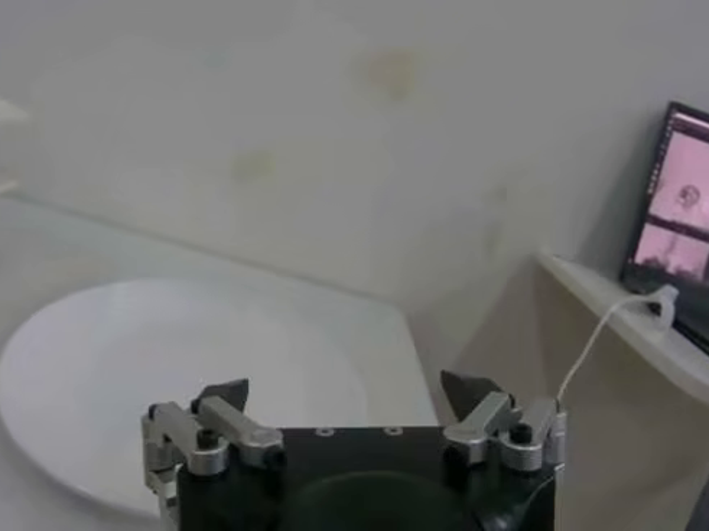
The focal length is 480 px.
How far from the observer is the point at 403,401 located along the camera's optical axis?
525 mm

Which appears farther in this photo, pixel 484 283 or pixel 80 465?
pixel 484 283

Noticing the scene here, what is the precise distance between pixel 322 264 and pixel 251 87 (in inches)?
10.78

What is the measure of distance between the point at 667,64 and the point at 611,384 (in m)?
0.499

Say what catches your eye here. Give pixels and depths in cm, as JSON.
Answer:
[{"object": "plate", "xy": [77, 378], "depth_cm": 37.9}]

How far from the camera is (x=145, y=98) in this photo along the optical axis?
63.3cm

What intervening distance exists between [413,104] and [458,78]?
68 millimetres

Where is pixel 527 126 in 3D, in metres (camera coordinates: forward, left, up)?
(0.693, -0.245, 0.197)

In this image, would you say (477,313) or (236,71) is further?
(477,313)

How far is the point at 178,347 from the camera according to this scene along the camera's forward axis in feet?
1.551

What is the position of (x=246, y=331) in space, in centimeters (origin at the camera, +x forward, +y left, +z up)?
(54.0, 12.5, -7.5)

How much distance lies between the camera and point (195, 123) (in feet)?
2.132

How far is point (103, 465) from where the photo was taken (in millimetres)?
312

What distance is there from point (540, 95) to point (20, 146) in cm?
73.2

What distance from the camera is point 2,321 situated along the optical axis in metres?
0.425

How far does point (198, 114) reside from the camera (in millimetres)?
646

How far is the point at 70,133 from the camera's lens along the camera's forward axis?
640 millimetres

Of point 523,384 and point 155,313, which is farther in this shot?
point 523,384
